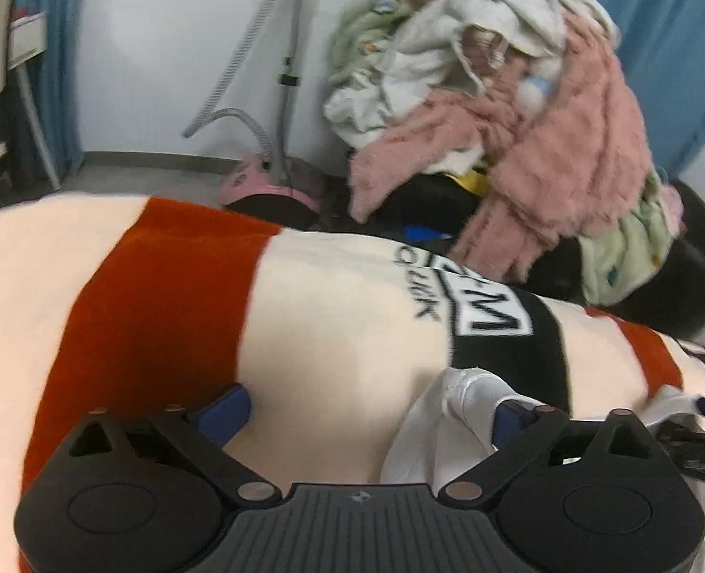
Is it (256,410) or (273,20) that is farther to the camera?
(273,20)

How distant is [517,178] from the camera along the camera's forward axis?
61.1 centimetres

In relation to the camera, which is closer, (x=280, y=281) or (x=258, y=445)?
(x=258, y=445)

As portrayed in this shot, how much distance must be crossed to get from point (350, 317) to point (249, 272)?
0.157 ft

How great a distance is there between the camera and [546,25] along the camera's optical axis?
49.1 cm

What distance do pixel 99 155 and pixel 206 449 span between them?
151.3 centimetres

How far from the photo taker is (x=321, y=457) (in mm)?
122

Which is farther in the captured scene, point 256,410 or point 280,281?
point 280,281

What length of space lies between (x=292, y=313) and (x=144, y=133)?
4.468ft

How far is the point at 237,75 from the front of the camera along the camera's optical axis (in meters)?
0.90

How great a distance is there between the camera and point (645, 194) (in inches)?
30.16

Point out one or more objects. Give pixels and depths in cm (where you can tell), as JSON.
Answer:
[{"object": "black seat", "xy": [690, 281]}, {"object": "white garment", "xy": [446, 424]}, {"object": "cream blanket", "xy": [334, 343], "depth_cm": 14.4}]

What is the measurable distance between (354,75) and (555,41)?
46.6cm

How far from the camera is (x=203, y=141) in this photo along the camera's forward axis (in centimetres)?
114.6

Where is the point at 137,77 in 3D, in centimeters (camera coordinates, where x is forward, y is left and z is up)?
(92.4, 76.8, 75.5)

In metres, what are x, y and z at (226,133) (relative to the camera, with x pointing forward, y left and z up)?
(1.126, 0.451, 0.550)

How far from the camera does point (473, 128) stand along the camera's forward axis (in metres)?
0.65

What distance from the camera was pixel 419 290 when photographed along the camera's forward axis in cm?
17.4
